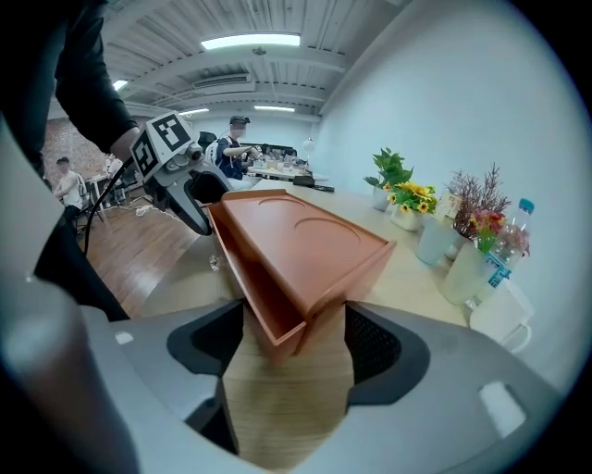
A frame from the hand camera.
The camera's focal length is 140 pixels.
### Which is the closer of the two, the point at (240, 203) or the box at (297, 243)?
box at (297, 243)

